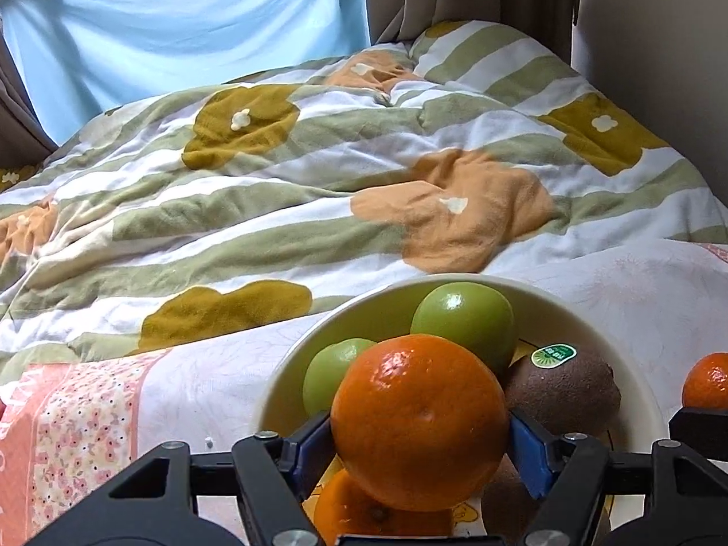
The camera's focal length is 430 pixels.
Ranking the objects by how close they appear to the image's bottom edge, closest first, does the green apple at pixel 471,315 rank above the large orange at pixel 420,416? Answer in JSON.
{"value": "no"}
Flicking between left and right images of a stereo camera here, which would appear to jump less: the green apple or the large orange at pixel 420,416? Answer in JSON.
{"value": "the green apple"}
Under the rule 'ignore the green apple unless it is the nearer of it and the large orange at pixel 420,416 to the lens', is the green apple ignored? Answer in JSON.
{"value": "yes"}
